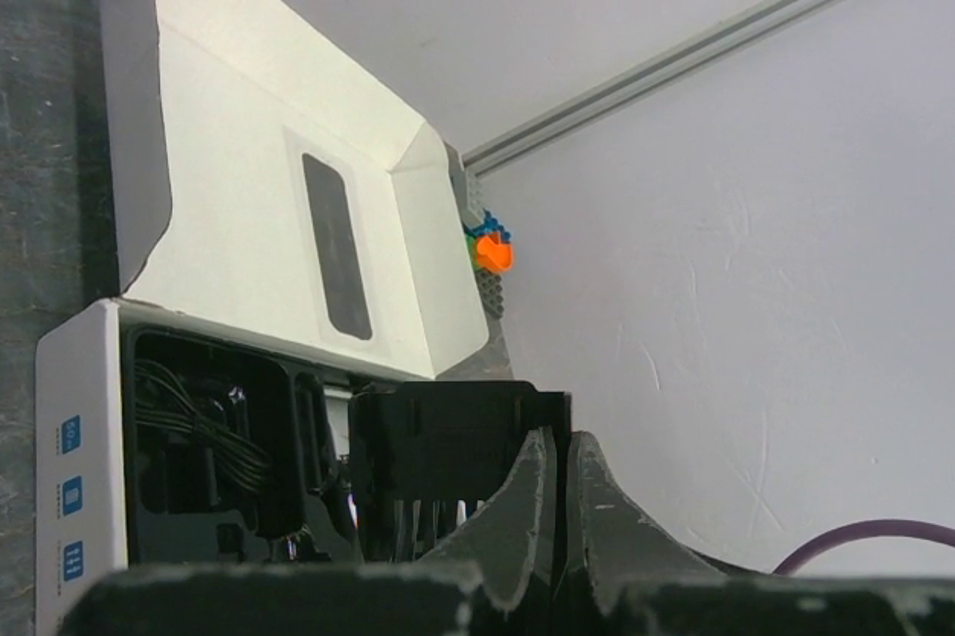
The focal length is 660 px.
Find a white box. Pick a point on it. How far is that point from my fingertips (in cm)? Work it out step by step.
Where the fingertips would meet: pixel (564, 450), depth ~ 14.9 cm
White box: pixel (260, 130), depth ~ 45.9 cm
Forward = object depth - fingertip depth = 45.9 - 14.9 = 31.0 cm
Right of the fingertips ~ -21.7 cm
Down from the fingertips ~ -18.5 cm
Distance = sqrt(forward**2 + right**2 + down**2) = sqrt(31.0**2 + (-21.7)**2 + (-18.5)**2) = 42.1 cm
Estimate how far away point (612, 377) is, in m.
0.815
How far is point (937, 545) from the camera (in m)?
0.656
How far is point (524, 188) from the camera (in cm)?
90.3
